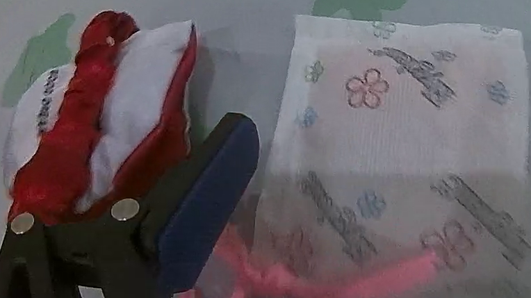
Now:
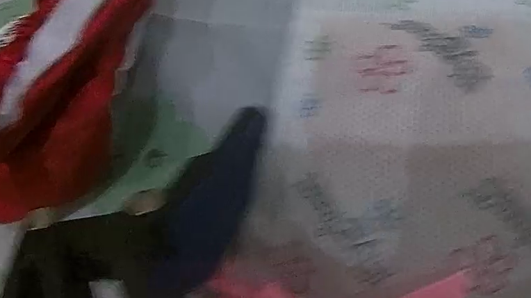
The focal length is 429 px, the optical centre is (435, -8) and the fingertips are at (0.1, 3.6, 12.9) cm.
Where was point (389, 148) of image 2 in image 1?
[373, 152]
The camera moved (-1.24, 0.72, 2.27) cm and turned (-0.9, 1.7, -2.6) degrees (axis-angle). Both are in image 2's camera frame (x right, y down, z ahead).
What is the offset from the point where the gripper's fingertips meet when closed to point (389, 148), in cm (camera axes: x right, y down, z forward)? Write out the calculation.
Match in image 1: (373, 152)
Lens distortion: small
Corrected for the turn = (373, 152) rotated by (0.9, -1.7, 2.6) degrees = (353, 142)
Shift in x = 353 - 389 = -36 px
Pixels from centre = 353 - 435 = -82 px
Depth = (focal length * move right - pixels from centre * move ahead) / shift = (429 * (-1.24) - (-82) * 2.27) / (-36) = (-531.96 - (-186.14)) / (-36) = -345.82 / (-36) = 9.6 cm
Right of the camera ≈ -1.1 cm
Down from the camera ≈ 3.7 cm
Offset = (right, down, depth) - fingertips = (-1.1, 3.7, 9.6) - (0.1, 3.6, 12.9) = (-1.2, 0.1, -3.3) cm
Between the fingers? maybe
